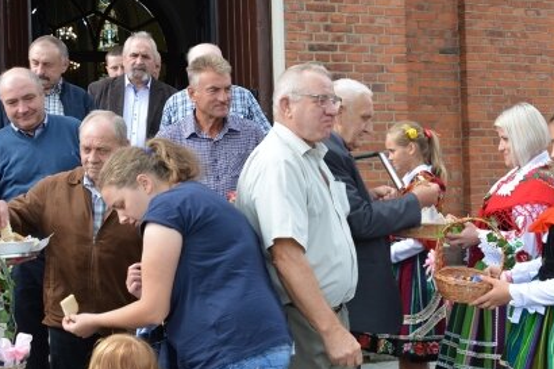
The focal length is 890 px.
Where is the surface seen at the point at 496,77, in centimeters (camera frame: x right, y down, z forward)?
(225, -110, 901)

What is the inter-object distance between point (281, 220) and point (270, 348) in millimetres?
453

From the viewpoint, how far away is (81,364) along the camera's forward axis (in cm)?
407

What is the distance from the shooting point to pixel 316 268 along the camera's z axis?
340 cm

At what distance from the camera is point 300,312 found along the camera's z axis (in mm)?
3414

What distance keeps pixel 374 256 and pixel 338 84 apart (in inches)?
37.2

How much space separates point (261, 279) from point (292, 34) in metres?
4.88

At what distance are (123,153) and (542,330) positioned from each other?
1759mm

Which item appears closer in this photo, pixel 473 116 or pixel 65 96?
pixel 65 96

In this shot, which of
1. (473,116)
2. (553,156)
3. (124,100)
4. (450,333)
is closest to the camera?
(553,156)

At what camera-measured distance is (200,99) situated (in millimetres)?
4612

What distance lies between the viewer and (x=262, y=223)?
326 cm

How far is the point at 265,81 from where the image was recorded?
309 inches

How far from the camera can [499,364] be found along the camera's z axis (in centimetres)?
443

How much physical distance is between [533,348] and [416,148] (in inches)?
65.1

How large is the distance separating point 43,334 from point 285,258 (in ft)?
6.12

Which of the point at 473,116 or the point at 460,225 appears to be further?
the point at 473,116

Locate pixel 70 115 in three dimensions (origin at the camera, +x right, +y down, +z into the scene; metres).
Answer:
(-1.22, -0.41, 5.47)

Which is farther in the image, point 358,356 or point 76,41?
point 76,41

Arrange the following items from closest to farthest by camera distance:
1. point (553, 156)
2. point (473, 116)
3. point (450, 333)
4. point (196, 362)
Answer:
point (196, 362) → point (553, 156) → point (450, 333) → point (473, 116)

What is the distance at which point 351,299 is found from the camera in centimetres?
396

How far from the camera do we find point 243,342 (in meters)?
3.05

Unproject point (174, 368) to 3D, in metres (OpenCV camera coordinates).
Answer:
(-0.38, 0.69, 3.35)
